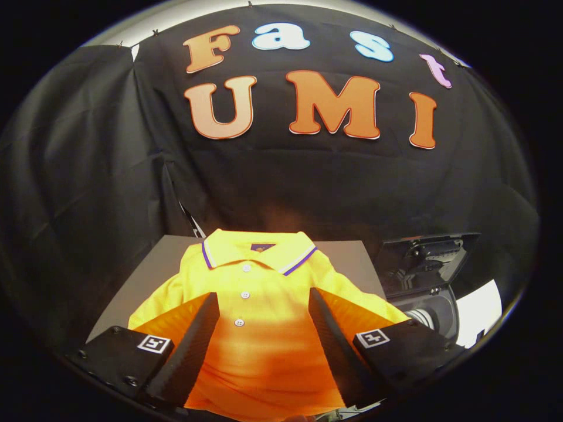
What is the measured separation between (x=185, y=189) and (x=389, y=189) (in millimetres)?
1040

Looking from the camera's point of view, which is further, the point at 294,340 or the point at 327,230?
the point at 327,230

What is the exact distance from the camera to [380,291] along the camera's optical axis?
215mm

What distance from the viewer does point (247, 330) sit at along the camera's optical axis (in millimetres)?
137

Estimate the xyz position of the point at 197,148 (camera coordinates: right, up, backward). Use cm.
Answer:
(-39.2, 35.0, -81.6)

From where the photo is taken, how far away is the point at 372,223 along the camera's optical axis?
0.928m

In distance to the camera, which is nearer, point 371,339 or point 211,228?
point 371,339

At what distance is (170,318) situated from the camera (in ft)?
0.290

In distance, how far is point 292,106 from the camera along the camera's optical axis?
0.674 m

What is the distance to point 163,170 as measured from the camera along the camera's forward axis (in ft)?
2.724

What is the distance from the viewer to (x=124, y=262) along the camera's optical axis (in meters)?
0.678

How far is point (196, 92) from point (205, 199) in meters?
0.641

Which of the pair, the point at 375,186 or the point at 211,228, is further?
the point at 211,228

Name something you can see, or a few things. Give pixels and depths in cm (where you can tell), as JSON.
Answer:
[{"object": "washing machine", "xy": [427, 287]}, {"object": "yellow polo shirt", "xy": [257, 293], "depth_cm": 16.9}]

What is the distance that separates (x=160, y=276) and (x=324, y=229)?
84.9cm

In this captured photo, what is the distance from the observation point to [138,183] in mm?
714

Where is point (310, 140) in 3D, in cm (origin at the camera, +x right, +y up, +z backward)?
(12.7, 33.9, -75.2)

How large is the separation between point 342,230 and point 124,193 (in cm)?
109.4
